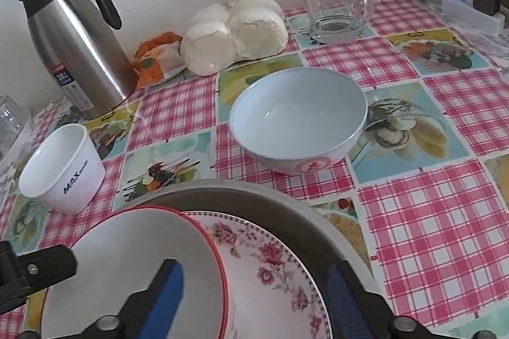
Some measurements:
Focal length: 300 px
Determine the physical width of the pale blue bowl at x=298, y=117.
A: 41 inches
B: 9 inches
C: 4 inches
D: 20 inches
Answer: C
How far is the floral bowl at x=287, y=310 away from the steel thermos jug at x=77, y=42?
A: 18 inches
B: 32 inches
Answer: A
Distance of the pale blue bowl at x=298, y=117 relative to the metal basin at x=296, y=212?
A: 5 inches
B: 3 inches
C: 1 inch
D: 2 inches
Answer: A
